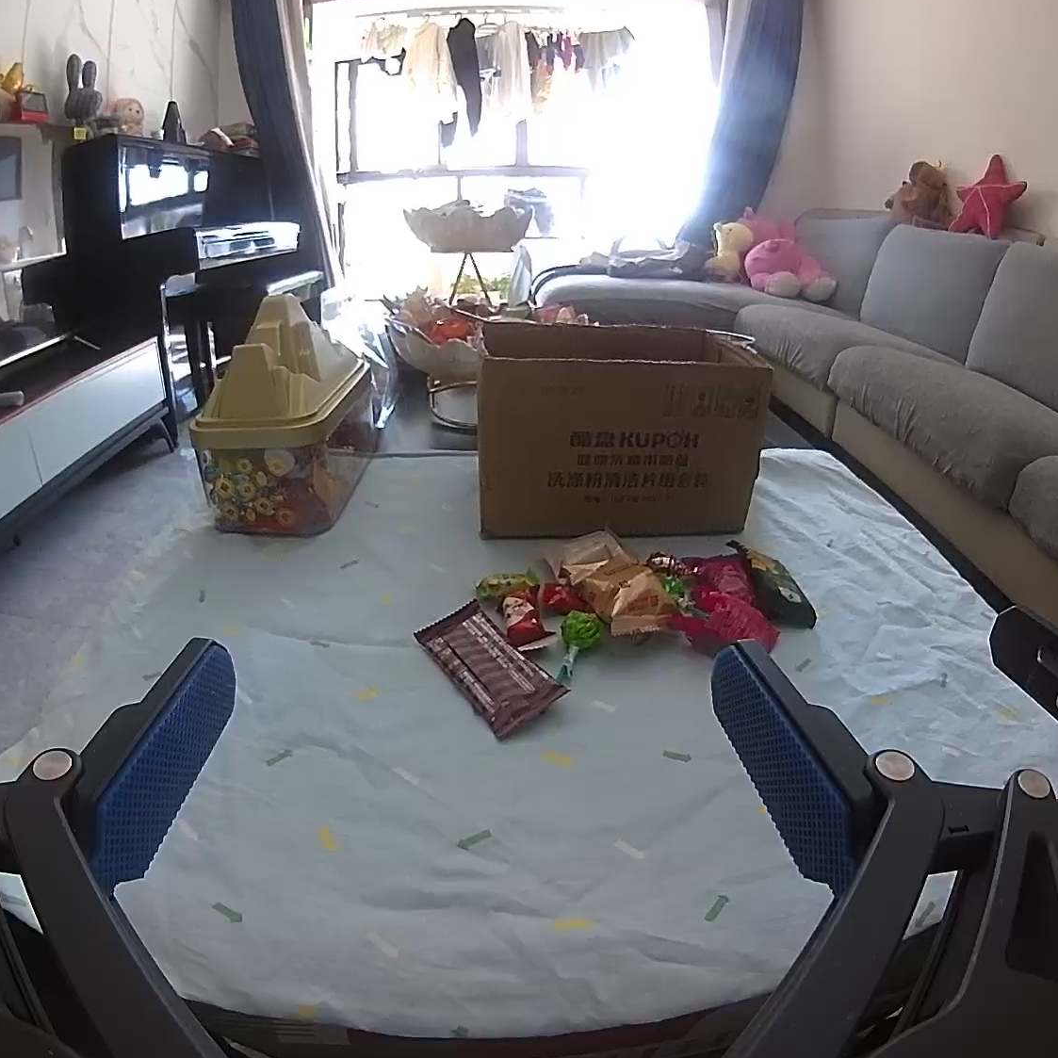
Question: A hand reaching in from which edge of the photo is more likely to knock the yellow mountain-shaped lid, right or left?
Answer: Left.

Question: Suppose the photo fades out column by column, beginning on the right. Is the yellow mountain-shaped lid gone before the middle of the picture?
Answer: No.

